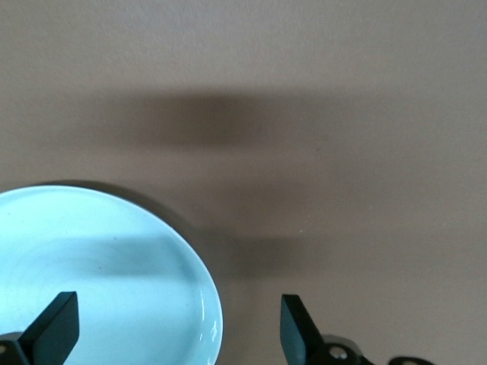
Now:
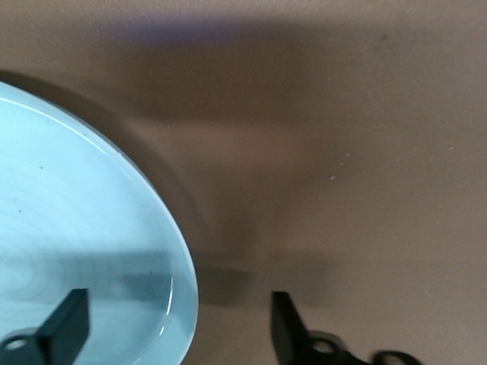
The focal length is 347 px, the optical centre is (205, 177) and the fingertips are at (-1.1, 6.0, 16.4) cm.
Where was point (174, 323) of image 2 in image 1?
[208, 330]
